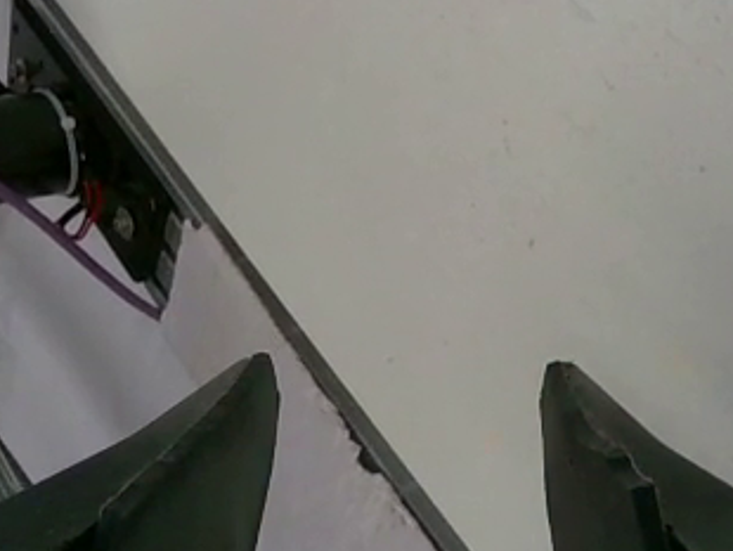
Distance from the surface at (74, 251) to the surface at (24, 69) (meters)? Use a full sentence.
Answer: The vector from the surface at (24, 69) to the surface at (74, 251) has a length of 0.132m.
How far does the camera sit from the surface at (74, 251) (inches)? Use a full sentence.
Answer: The surface at (74, 251) has a depth from the camera of 22.8in.
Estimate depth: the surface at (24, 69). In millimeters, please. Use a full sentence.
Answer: The distance between the lens and the surface at (24, 69) is 617mm.
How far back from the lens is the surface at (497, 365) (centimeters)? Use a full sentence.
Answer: The distance between the lens and the surface at (497, 365) is 33.9cm.
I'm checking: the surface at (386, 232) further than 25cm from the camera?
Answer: yes
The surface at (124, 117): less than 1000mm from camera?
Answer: yes
